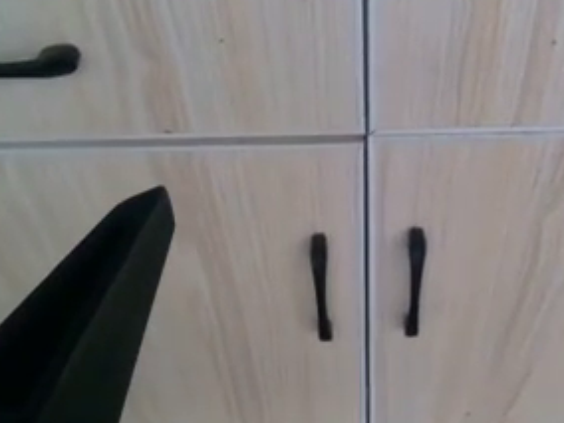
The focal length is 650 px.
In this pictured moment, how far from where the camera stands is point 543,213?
1.496ft

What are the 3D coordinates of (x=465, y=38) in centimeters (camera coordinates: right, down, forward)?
(9.8, -9.2, 33.8)

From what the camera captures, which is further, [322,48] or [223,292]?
[223,292]

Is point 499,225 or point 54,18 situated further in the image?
point 499,225

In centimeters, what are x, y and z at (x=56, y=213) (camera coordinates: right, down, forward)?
(-14.6, 0.2, 45.7)

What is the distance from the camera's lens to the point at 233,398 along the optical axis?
70.2 centimetres

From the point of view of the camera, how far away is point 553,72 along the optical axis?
0.357 m

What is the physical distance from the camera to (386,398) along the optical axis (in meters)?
0.694

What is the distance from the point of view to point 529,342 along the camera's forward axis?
1.995 feet

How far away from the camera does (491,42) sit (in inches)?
13.38

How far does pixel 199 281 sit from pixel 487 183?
0.763ft

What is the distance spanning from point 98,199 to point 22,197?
0.046m

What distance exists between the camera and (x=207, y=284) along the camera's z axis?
523 millimetres

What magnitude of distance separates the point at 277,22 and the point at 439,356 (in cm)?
40.5

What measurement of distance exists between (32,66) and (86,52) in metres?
0.028

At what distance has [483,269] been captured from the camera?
0.507m

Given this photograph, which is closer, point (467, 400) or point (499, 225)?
point (499, 225)
